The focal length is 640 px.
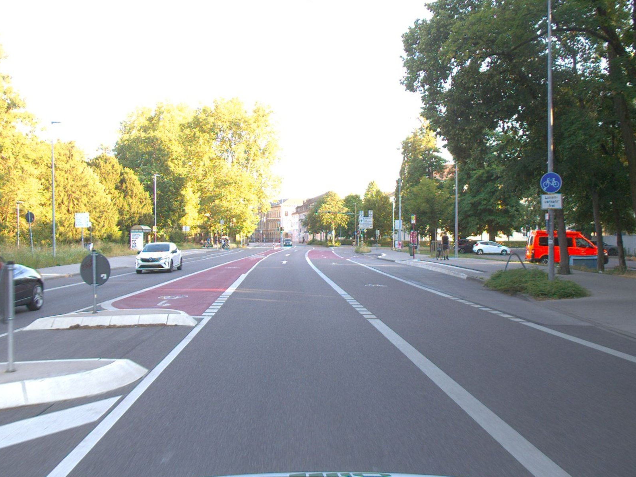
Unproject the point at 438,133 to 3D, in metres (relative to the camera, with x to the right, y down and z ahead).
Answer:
(5.16, -4.30, 27.60)

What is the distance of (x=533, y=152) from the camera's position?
25390mm

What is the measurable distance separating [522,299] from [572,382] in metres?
11.2

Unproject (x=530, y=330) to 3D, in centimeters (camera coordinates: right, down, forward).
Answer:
(380, 156, 1159)

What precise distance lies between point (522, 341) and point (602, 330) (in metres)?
2.48

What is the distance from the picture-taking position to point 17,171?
52785 millimetres

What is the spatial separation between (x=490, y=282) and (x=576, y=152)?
5.95m

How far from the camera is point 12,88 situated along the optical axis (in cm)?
6073

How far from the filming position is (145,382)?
6.77 metres

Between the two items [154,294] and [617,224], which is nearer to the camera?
[154,294]

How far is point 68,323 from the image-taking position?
11.3 metres

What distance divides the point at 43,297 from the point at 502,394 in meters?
11.7

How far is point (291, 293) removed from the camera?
61.9ft

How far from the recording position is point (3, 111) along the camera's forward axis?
59321 mm

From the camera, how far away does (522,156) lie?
25.2 m

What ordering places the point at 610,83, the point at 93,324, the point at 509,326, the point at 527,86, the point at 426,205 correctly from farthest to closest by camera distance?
the point at 426,205, the point at 527,86, the point at 610,83, the point at 509,326, the point at 93,324

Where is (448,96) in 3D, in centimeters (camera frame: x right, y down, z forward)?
(515, -533, 2535)

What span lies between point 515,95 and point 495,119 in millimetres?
1229

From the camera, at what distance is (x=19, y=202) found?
54938mm

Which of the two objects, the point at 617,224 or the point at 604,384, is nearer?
the point at 604,384

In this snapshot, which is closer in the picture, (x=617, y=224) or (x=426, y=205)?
(x=617, y=224)

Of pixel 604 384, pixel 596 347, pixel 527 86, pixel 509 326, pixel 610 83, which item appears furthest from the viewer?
pixel 527 86

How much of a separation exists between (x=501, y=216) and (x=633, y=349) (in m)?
62.5
